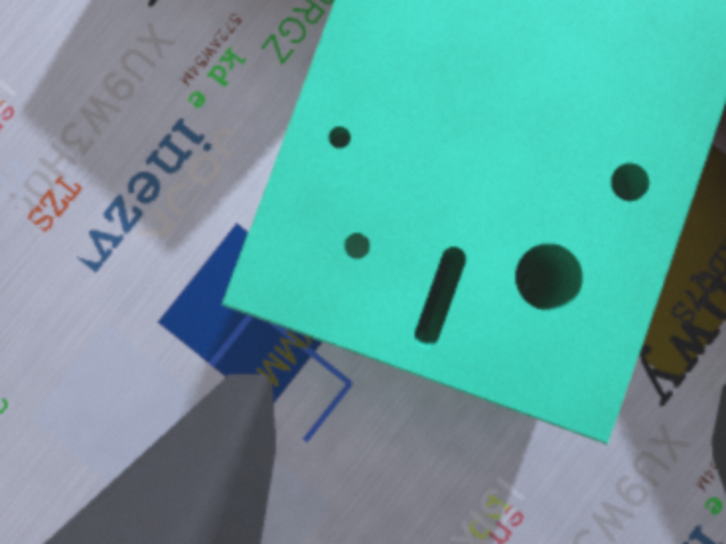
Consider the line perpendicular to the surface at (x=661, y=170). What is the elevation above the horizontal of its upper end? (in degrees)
90°
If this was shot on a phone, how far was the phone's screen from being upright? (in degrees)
87°
